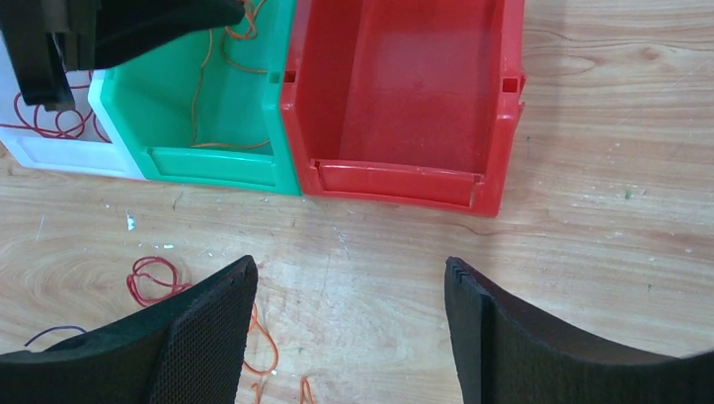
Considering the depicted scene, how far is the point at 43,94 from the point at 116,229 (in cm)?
21.0

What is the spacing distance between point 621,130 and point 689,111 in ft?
0.125

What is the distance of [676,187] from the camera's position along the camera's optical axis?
24.0 cm

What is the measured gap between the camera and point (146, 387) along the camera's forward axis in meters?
0.074

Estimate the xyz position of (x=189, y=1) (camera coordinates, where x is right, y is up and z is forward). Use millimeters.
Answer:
(-73, 87, 188)

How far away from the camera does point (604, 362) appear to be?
57 millimetres

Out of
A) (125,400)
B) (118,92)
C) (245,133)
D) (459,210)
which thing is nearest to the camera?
(125,400)

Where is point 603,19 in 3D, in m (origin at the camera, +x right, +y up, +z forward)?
(0.157, 0.116, 0.265)

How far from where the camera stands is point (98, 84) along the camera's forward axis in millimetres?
267

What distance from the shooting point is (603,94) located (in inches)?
10.18

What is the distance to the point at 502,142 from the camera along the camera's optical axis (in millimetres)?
206

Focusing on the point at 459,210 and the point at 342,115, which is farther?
the point at 342,115

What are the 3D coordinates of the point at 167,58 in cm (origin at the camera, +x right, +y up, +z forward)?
(-13.1, 9.9, 29.9)

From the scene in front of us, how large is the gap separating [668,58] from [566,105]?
63mm

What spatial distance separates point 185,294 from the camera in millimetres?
106

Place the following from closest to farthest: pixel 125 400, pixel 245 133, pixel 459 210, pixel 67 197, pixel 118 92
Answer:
pixel 125 400, pixel 459 210, pixel 118 92, pixel 245 133, pixel 67 197

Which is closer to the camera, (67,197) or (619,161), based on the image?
(619,161)

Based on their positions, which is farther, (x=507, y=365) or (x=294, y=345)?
(x=294, y=345)

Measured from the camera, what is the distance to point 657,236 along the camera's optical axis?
239mm

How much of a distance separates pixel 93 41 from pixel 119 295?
23.6 centimetres

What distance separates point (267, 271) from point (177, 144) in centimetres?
11.4

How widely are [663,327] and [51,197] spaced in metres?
0.463

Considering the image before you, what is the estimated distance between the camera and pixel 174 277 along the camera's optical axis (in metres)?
0.321
